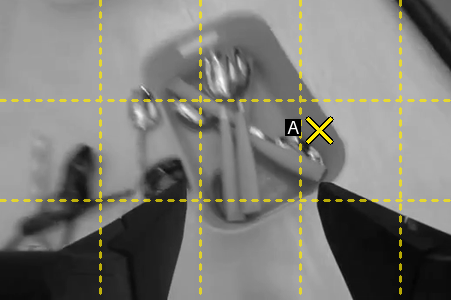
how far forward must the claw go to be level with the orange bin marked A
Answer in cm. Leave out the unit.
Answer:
16.2
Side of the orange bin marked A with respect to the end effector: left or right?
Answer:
right
